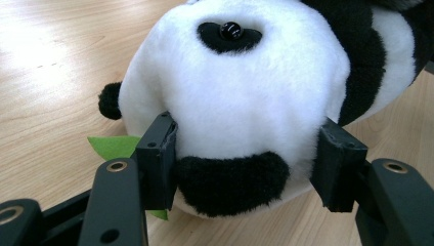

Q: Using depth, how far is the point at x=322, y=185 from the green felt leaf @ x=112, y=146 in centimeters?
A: 11 cm
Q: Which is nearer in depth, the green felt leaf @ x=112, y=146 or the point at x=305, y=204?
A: the green felt leaf @ x=112, y=146
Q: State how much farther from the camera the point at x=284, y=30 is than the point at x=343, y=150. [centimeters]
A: 3 cm
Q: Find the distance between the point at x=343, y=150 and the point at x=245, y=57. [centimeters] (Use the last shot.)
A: 5 cm
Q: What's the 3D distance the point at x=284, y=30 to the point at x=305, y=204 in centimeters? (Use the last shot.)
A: 13 cm
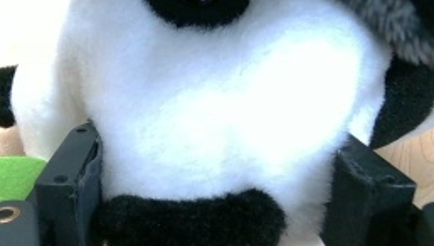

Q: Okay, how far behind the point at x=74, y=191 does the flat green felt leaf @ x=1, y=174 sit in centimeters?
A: 5 cm
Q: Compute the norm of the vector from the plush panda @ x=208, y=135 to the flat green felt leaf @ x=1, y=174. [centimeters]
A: 7 cm
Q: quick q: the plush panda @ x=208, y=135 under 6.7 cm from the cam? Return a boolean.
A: false
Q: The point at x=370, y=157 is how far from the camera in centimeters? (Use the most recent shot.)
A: 9 cm
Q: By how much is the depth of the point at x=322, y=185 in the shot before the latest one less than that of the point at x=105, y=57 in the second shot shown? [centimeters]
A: 2 cm
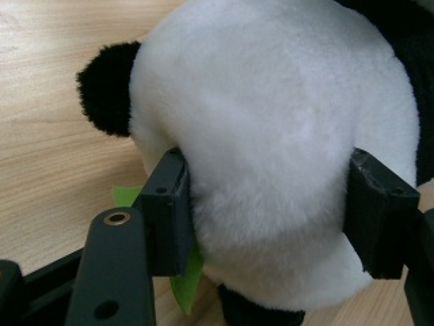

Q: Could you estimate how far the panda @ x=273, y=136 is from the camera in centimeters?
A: 9 cm
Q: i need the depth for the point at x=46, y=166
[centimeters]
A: 15 cm
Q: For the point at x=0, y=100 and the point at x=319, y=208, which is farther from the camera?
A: the point at x=0, y=100
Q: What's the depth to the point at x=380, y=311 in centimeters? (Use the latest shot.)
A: 16 cm
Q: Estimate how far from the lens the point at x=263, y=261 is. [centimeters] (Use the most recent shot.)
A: 10 cm
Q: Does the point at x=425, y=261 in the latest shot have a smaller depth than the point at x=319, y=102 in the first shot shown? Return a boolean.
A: true
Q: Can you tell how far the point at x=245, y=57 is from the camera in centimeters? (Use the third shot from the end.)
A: 10 cm
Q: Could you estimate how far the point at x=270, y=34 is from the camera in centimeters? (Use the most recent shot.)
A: 10 cm
